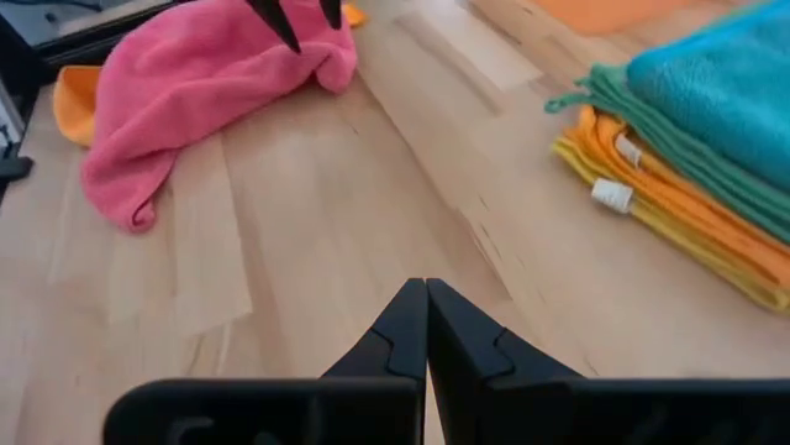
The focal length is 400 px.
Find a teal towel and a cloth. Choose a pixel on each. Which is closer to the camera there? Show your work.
Teal towel: pixel (711, 79), depth ≈ 22.0 cm
Cloth: pixel (738, 251), depth ≈ 19.1 cm
Comparison: 19.1 < 22.0
Answer: cloth
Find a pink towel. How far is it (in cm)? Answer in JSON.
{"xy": [201, 66], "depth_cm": 37.0}
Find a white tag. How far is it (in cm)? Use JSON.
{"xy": [612, 193], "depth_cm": 23.4}
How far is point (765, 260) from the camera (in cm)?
18.5
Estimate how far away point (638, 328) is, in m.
0.200
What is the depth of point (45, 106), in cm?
43.5
